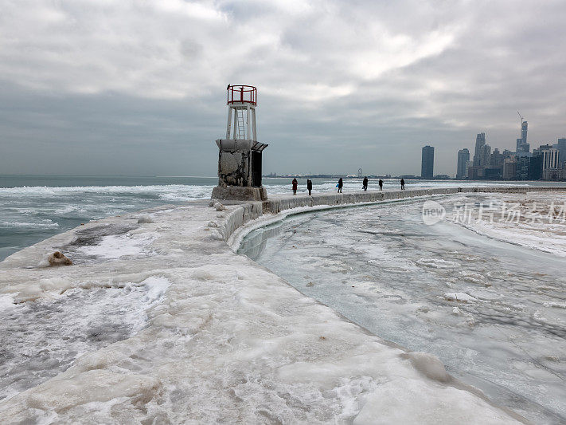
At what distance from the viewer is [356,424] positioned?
163cm

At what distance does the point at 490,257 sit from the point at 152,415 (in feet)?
26.4

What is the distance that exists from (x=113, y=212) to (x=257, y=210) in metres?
11.5

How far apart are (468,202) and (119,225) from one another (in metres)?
27.6

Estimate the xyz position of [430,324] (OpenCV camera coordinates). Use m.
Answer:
(1.64, 1.25, 4.06)

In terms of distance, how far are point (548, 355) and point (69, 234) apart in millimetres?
7578

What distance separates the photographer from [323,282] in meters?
5.86

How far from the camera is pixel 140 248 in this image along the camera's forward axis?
5.81 metres

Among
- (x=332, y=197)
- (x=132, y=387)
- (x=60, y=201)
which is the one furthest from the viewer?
(x=60, y=201)

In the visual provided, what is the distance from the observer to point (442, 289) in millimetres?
5393

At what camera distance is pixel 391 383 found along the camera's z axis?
1.95 metres

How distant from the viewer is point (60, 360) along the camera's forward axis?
2.29 metres

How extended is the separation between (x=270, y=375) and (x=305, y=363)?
0.80 ft

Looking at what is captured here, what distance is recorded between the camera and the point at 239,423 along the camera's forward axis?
1667 millimetres

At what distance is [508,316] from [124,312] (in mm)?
4242

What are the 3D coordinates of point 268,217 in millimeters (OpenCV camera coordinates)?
(-609, 204, 15410)

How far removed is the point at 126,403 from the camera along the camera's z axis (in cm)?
178

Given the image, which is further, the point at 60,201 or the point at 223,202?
the point at 60,201

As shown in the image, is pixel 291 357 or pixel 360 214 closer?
pixel 291 357

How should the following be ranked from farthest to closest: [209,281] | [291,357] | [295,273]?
1. [295,273]
2. [209,281]
3. [291,357]

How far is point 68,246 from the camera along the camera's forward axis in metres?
5.86

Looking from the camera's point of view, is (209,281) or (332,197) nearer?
(209,281)

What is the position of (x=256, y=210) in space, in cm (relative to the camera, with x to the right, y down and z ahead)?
(-106, -6, 1462)
